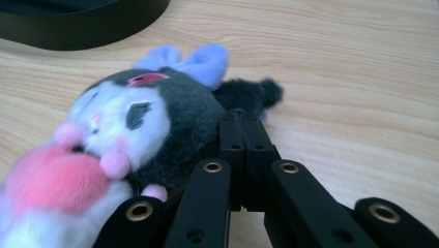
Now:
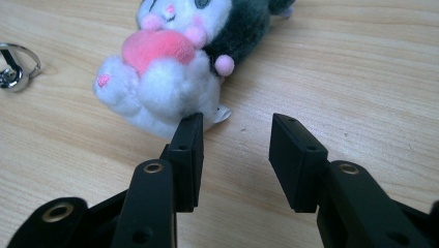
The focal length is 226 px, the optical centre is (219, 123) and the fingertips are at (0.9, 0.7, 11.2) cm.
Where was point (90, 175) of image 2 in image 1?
out of view
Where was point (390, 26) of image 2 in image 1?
[365, 128]
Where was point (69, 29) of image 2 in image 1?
[8, 111]
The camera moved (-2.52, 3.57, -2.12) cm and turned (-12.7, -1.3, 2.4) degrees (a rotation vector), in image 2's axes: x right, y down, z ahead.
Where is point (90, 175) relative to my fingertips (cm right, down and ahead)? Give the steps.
In image 1: out of view, so can't triangulate
Depth by eye ≈ 12.7 cm
Right of the camera = (x - centre x) · depth / focal length = (90 - 219) · 12.7 / 226 = -7.2 cm
Down from the camera = (y - centre y) · depth / focal length = (175 - 123) · 12.7 / 226 = 2.9 cm
From the fingertips = (right, down, depth) - fingertips = (-7.2, 2.9, 12.7) - (0.9, 0.7, 11.2) = (-8.1, 2.2, 1.5) cm
Between the fingers? no
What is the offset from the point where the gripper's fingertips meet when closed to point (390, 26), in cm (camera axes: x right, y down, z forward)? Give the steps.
In image 1: (365, 128)
Lens distortion: small
Without the rotation = (365, 128) rotated by (12.7, 1.3, -2.4) degrees = (375, 70)
Parallax in y = 70 - 26 = 44 px
Pixels from centre = 70 - 123 = -53 px
Depth = (focal length · move down - pixels from centre · move ahead) / parallax = (226 · 3.57 - (-53) · (-2.12)) / 44 = (806.82 - 112.36) / 44 = 694.46 / 44 = 15.8 cm
Right of the camera ≈ 12.2 cm
Down from the camera ≈ -6.9 cm
From the fingertips = (right, down, depth) - fingertips = (12.2, -6.9, 15.8) - (0.9, 0.7, 11.2) = (11.3, -7.6, 4.6) cm
Between the fingers? no
